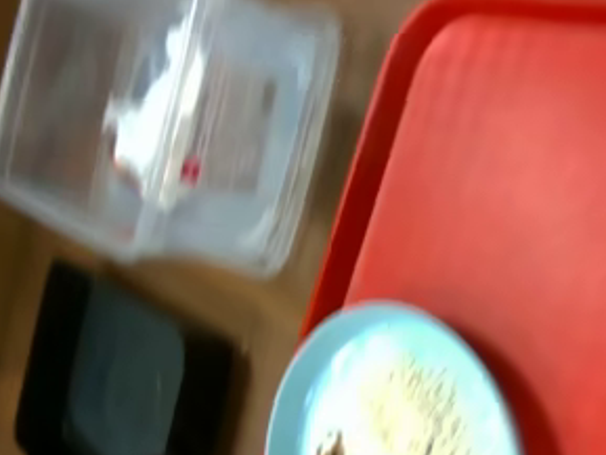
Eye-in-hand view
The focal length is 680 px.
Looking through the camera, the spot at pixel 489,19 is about 36.6 centimetres away.
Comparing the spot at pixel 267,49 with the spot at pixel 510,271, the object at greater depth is the spot at pixel 267,49.
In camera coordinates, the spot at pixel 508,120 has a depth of 34.7 centimetres.
